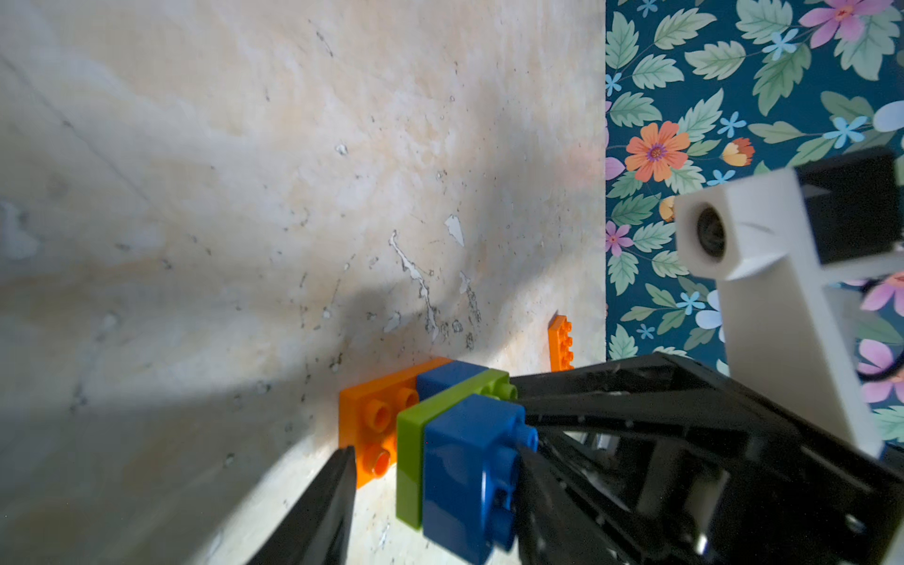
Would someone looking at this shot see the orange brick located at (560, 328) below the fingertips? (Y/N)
N.
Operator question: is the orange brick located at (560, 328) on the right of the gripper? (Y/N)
Y
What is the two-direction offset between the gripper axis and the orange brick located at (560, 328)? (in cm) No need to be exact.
Move the gripper 12cm right and 9cm down.
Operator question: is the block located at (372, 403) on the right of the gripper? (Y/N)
N
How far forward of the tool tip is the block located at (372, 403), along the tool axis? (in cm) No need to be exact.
Approx. 2cm.
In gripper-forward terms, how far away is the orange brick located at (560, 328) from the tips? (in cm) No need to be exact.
Estimated 19cm.
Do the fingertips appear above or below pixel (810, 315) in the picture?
In the picture, the fingertips are below pixel (810, 315).
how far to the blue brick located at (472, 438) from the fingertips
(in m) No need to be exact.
0.02m away.
